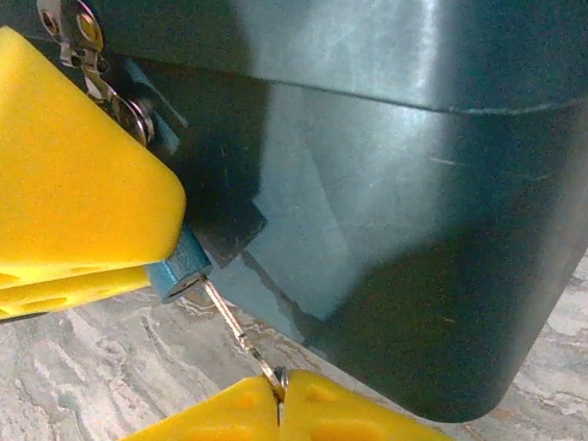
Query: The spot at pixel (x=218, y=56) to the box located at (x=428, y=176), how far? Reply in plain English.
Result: My estimate is 34 mm.
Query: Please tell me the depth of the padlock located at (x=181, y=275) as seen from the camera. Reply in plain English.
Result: Roughly 84 mm.
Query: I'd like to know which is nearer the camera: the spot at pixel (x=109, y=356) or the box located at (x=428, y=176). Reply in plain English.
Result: Going with the box located at (x=428, y=176).
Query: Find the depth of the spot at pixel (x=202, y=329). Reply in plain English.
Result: 179 mm.
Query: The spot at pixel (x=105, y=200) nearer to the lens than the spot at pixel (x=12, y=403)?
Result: Yes
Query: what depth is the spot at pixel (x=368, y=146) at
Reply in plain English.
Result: Looks like 61 mm.
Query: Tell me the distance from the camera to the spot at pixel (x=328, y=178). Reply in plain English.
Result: About 68 mm from the camera.
